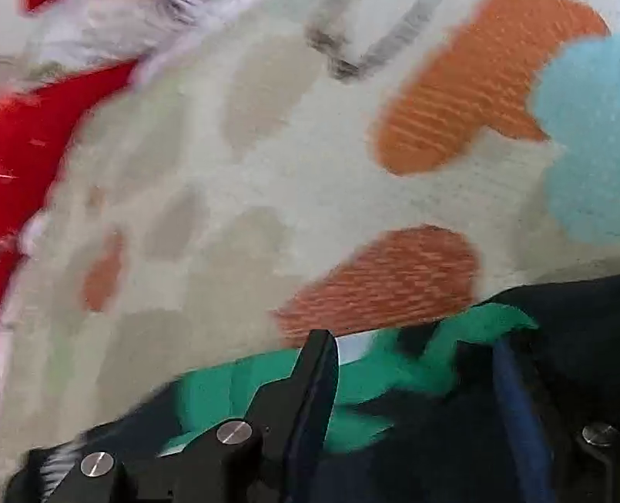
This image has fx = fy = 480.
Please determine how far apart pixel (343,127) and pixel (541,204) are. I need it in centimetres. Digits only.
12.2

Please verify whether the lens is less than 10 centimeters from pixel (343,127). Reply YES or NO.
NO

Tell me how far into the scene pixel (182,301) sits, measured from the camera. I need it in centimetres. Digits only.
27.2

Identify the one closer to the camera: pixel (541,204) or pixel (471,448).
pixel (471,448)

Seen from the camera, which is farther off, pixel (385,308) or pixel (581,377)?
pixel (385,308)

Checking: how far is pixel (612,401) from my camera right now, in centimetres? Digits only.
7.5

